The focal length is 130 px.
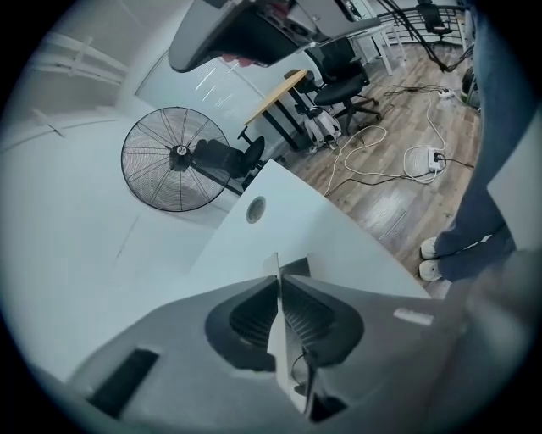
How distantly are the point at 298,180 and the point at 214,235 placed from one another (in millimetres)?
328

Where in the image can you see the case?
(299,268)

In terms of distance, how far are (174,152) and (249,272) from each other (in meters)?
0.895

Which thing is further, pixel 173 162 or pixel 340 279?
pixel 173 162

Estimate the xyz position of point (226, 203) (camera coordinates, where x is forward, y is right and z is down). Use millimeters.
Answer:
(1293, -495, -125)

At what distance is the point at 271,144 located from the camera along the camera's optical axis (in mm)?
2004

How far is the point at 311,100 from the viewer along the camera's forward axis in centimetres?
159.8

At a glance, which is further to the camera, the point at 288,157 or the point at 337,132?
the point at 288,157

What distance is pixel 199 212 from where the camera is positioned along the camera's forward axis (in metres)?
0.880

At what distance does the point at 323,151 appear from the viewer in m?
1.290

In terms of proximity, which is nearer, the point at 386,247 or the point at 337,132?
the point at 386,247

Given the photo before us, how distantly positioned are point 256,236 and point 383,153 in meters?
1.197

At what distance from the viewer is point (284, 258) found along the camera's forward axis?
7.29 inches

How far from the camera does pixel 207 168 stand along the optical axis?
91.2 cm

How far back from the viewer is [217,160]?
0.957 metres

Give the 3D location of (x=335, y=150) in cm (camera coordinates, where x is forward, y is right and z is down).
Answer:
(116.4, 64.2, -67.6)

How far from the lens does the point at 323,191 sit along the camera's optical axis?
1104mm

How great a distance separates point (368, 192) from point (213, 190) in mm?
1157
